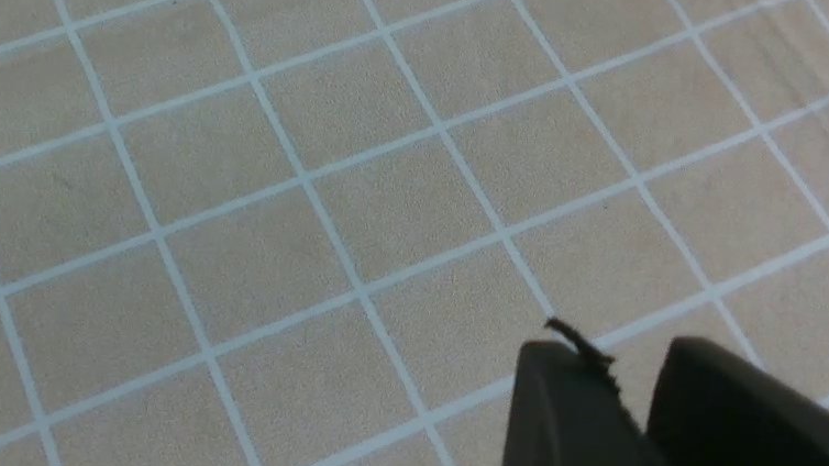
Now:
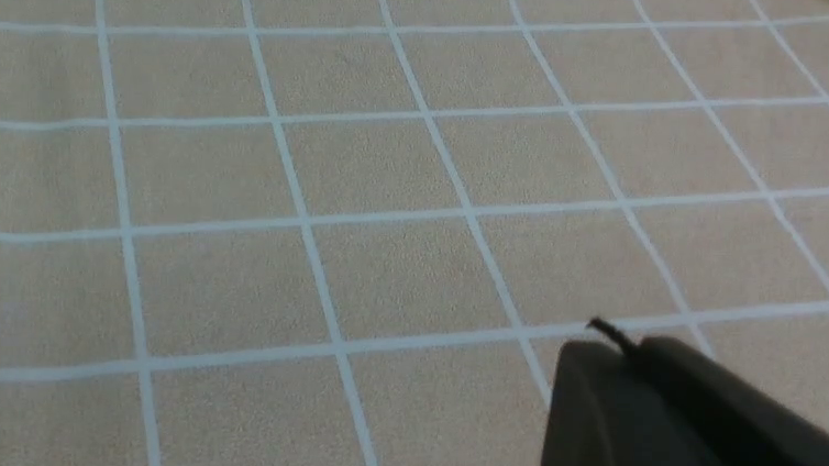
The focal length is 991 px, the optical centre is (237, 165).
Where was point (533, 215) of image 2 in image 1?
[270, 340]
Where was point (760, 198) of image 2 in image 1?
[494, 242]
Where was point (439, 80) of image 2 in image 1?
[164, 184]
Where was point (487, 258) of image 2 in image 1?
[227, 413]
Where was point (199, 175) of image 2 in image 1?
out of view
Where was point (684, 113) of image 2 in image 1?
[420, 147]
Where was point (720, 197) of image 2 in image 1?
[456, 252]
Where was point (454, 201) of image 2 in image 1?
[190, 348]
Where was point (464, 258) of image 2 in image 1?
[204, 421]
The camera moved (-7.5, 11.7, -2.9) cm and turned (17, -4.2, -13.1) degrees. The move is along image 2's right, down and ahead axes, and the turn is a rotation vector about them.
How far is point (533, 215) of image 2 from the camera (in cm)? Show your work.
Match in image 1: (270, 340)
Lens distortion: small
Without the rotation = (270, 340) rotated by (-17, 4.2, 13.1) degrees = (269, 681)
Shift in y = 681 - 215 = 466 px
Pixels from centre = 681 - 165 = 516 px
Depth = (focal length * move down - pixels from centre * move ahead) / shift = (991 * 11.7 - 516 * (-2.9)) / 466 = (11594.7 - (-1496.4)) / 466 = 13091.1 / 466 = 28.1 cm
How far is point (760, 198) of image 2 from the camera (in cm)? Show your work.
Match in image 1: (494, 242)
Lens distortion: small
Without the rotation = (494, 242) rotated by (-17, 4.2, 13.1) degrees = (535, 631)
Shift in y = 631 - 198 = 433 px
Pixels from centre = 631 - 165 = 466 px
Depth = (focal length * move down - pixels from centre * move ahead) / shift = (991 * 11.7 - 466 * (-2.9)) / 433 = (11594.7 - (-1351.4)) / 433 = 12946.1 / 433 = 29.9 cm
